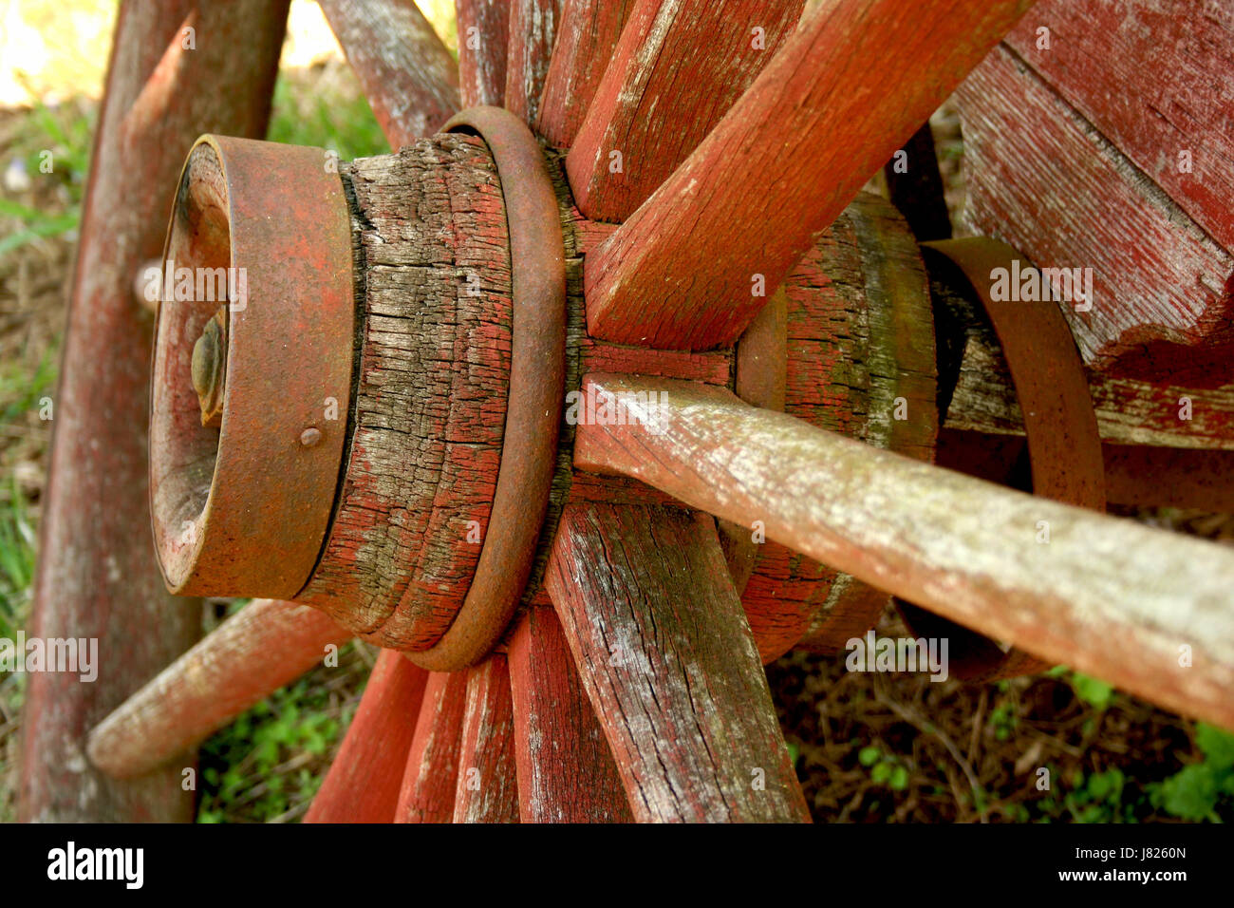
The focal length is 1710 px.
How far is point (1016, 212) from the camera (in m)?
0.89
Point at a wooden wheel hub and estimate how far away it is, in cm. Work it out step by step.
Position in the image: (373, 394)
Endpoints: (344, 621), (387, 157)
Apparent span = √((387 - 344)² + (621 - 157)²) = 466 px
Real span ≈ 20.7 cm
Distance from the camera = focal length × real span / apparent span = 1710 × 20.7 / 466 = 76.0 cm
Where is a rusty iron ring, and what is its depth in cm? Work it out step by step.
Position in the image: (525, 388)
Endpoints: (476, 660), (530, 131)
Apparent span = √((530 - 476)² + (660 - 131)²) = 532 px
Real span ≈ 23.7 cm
Distance from the camera = focal length × real span / apparent span = 1710 × 23.7 / 532 = 76.2 cm
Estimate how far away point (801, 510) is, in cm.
60.3
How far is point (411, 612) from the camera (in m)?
0.79
